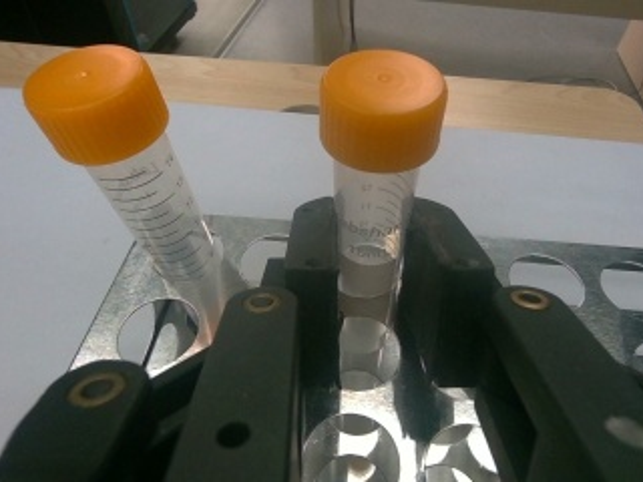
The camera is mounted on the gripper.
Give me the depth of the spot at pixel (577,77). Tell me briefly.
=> Close to 1.58 m.
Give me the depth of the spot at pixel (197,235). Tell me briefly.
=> Close to 0.10 m.
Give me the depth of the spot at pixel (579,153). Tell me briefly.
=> Close to 0.25 m.
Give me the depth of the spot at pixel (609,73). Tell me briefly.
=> Close to 1.61 m.
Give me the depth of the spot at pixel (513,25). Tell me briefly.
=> Close to 1.88 m.
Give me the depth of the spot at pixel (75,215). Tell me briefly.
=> Close to 0.23 m.
